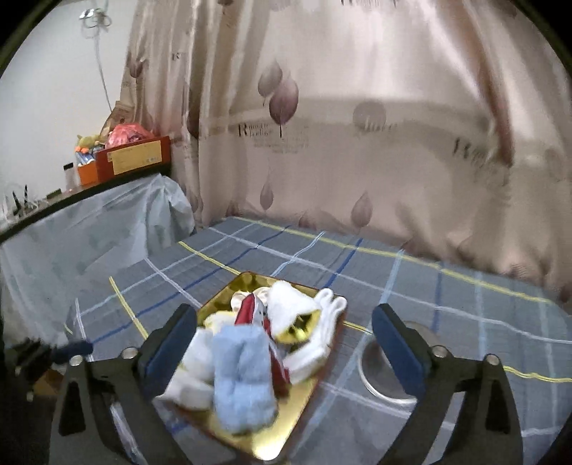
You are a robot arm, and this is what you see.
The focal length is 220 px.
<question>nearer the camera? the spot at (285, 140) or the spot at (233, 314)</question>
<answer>spot at (233, 314)</answer>
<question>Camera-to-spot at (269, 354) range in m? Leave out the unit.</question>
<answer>0.183</answer>
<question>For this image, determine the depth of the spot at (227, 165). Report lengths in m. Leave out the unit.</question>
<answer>0.654</answer>
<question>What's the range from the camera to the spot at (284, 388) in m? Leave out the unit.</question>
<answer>0.210</answer>
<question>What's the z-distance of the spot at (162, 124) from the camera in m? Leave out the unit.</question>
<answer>0.808</answer>
